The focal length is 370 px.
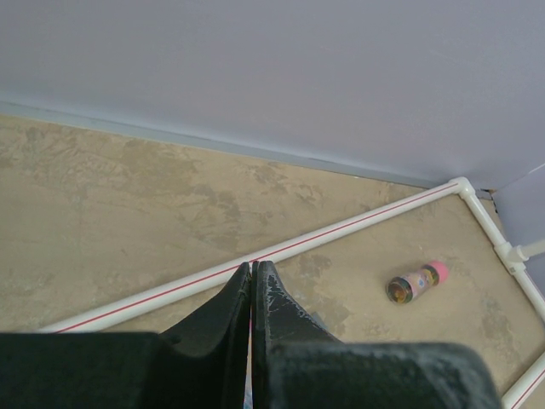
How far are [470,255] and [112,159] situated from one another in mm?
701

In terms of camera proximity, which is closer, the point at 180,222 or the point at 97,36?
the point at 97,36

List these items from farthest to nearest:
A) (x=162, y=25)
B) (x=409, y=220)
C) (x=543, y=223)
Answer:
(x=543, y=223) > (x=409, y=220) > (x=162, y=25)

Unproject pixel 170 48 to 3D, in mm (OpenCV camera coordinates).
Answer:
(-129, -196, 464)

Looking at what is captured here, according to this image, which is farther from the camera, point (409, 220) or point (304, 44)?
point (409, 220)

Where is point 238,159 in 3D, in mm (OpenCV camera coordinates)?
(-58, -75, 620)

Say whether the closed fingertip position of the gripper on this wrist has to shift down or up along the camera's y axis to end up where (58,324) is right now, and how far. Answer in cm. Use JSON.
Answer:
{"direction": "down", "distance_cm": 10.6}

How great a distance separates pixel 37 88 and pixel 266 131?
0.340m

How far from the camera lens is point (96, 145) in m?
0.527

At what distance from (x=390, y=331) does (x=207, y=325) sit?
57.1cm

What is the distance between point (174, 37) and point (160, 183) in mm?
202

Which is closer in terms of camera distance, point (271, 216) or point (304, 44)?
point (304, 44)

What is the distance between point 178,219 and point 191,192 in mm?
51

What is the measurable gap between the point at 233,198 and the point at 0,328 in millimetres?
329

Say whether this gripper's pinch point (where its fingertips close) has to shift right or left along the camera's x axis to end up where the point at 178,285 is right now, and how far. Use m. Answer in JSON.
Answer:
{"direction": "left", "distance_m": 0.115}

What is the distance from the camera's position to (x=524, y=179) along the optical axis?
865 mm

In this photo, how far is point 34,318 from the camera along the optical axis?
401 mm

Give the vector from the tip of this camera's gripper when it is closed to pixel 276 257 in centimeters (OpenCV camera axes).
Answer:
(1.1, 5.2, 39.2)

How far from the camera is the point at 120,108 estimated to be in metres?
0.551

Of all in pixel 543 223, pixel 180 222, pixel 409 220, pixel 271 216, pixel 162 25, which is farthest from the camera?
pixel 543 223

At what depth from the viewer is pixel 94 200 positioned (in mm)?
489

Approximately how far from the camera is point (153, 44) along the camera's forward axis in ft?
1.500

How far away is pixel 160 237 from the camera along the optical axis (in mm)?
502

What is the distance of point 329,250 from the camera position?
60.8 cm

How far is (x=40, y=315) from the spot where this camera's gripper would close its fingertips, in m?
0.373

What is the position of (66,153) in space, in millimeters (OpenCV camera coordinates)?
(-282, -69, 504)

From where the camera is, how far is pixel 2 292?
0.401 m
